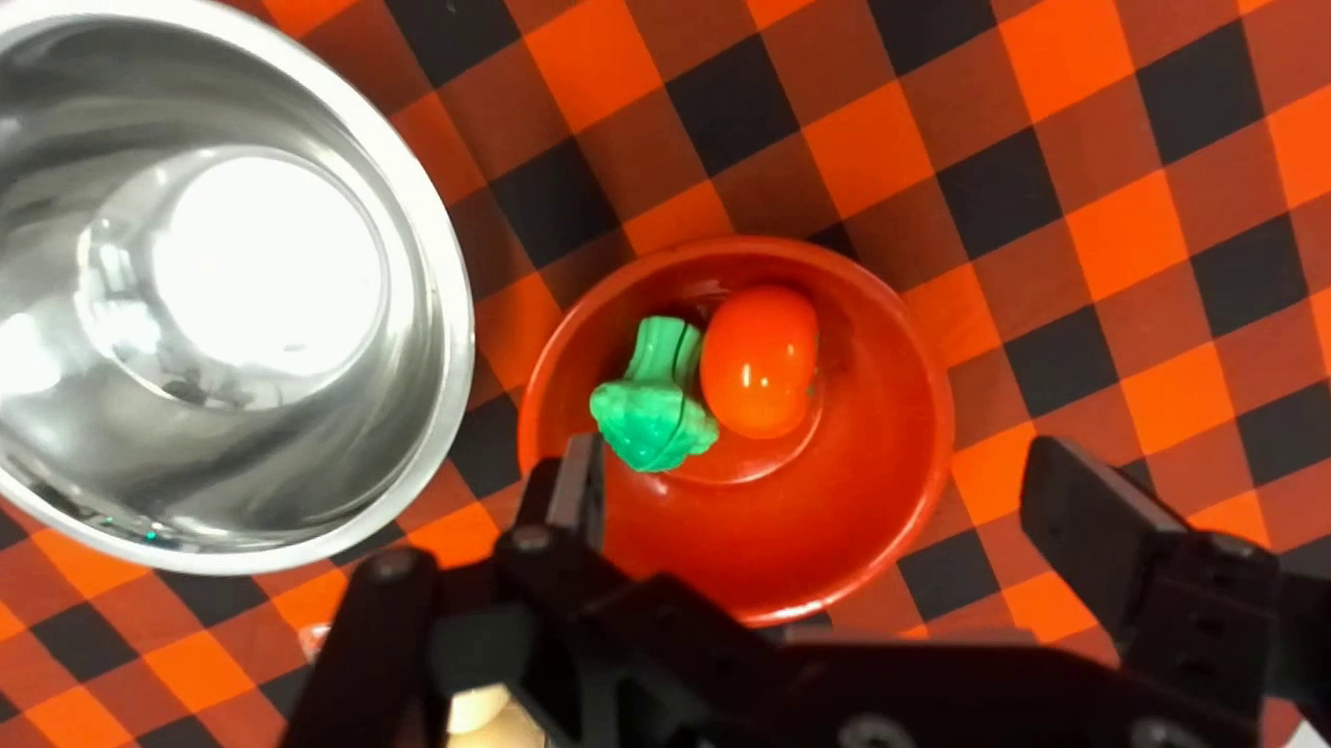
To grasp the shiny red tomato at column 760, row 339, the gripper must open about 0.043 m.
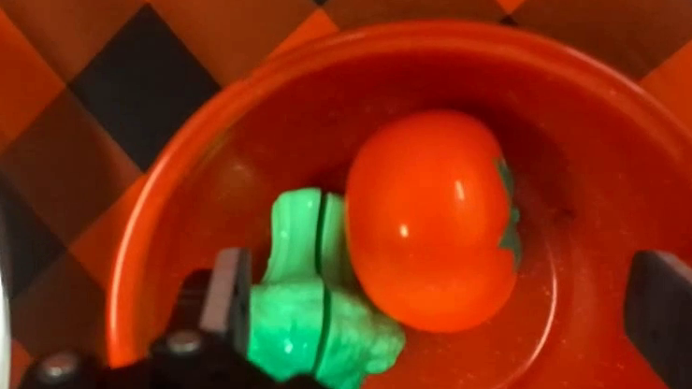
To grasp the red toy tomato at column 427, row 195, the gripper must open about 0.043 m.
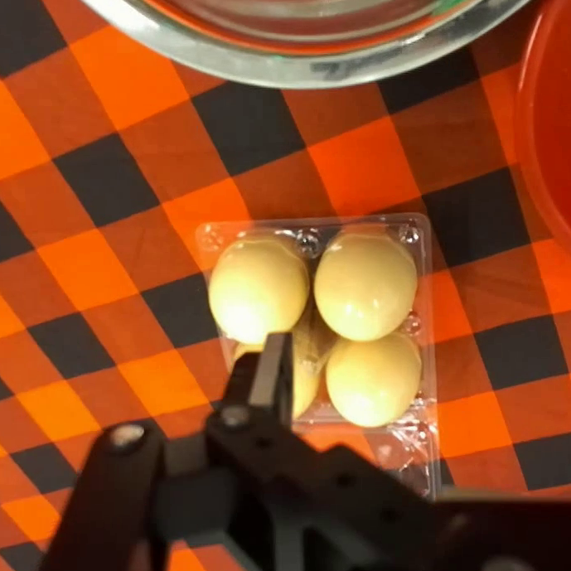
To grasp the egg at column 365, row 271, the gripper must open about 0.043 m.
